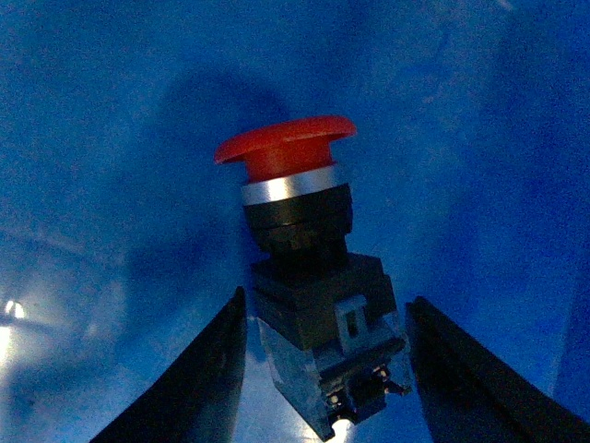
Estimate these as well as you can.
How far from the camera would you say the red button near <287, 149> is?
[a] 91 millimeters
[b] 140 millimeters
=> a
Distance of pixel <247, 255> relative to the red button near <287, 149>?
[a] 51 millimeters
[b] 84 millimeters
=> a
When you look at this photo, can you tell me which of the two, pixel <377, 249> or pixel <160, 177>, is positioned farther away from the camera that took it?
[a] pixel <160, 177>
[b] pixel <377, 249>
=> b
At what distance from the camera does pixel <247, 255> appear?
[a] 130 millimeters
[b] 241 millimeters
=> a
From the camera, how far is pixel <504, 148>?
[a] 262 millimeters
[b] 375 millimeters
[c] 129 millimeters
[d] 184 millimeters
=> d
